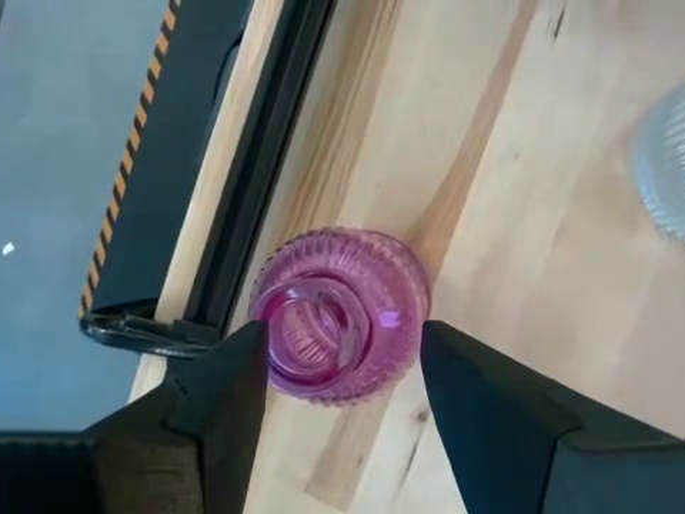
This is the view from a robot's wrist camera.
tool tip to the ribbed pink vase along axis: 2.7 cm.
